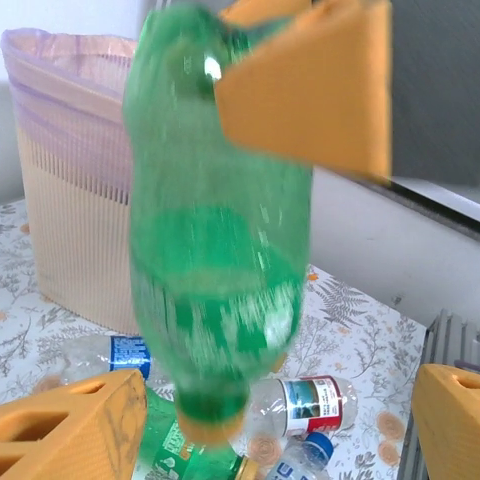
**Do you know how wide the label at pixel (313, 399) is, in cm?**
6.2 cm.

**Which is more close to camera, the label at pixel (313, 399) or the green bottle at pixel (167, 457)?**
The green bottle.

